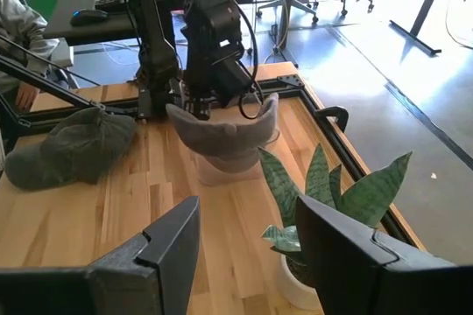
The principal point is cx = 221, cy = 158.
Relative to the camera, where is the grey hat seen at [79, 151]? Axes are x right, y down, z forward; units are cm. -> [-29.4, -1.4, 56.8]
